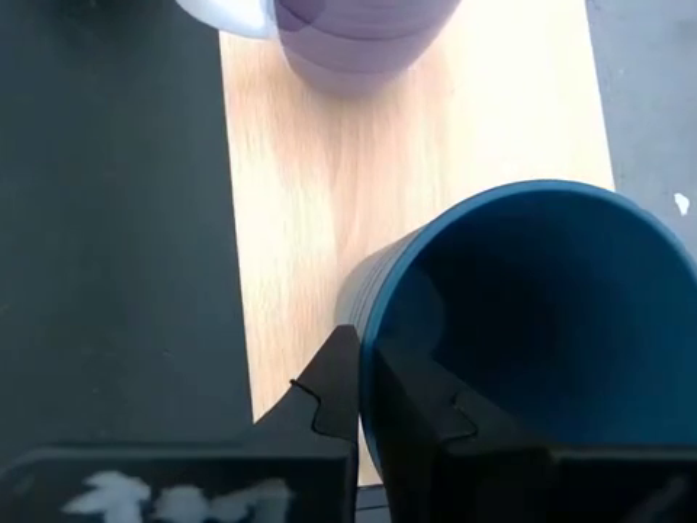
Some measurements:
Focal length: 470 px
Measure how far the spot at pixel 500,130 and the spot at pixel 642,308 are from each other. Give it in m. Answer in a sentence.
Taking depth into account, the spot at pixel 500,130 and the spot at pixel 642,308 are 0.148 metres apart.
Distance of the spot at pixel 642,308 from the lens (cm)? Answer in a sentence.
From where the picture was taken, the spot at pixel 642,308 is about 12.7 centimetres away.
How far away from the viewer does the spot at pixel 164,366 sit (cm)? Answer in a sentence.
The spot at pixel 164,366 sits 35.7 centimetres from the camera.
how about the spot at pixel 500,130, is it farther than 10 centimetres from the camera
yes
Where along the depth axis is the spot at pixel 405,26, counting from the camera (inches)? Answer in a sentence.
Relative to the camera, the spot at pixel 405,26 sits at a depth of 6.5 inches.
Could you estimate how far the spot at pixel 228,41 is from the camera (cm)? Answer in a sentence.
The spot at pixel 228,41 has a depth from the camera of 23.7 centimetres.
